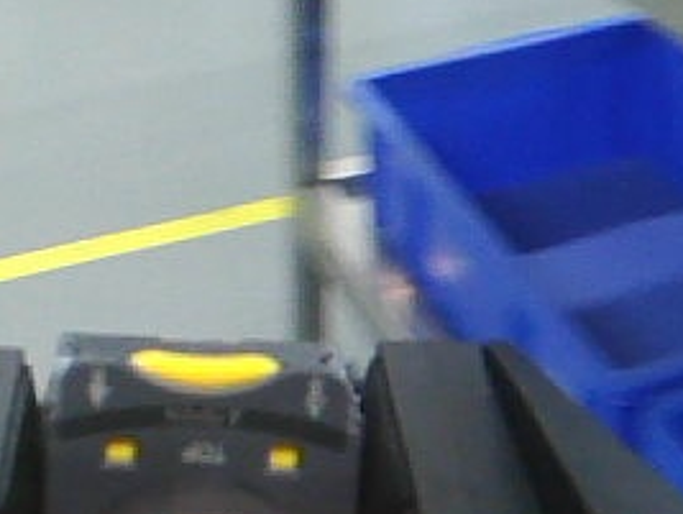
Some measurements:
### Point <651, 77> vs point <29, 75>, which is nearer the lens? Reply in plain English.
Comparing point <651, 77> with point <29, 75>, the nearer to the camera is point <651, 77>.

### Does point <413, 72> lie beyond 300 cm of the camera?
Nope

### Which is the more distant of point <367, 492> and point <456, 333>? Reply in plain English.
Between point <367, 492> and point <456, 333>, the greater distance from the camera belongs to point <456, 333>.

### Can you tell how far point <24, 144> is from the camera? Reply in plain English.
The camera sees point <24, 144> at a depth of 218 cm.

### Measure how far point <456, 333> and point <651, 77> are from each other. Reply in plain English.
Point <651, 77> lies at a distance from point <456, 333> of about 43 cm.

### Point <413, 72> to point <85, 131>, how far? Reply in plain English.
Point <413, 72> and point <85, 131> are 111 cm apart.

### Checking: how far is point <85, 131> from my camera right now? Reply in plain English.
From the viewpoint of this photo, point <85, 131> is 221 cm away.

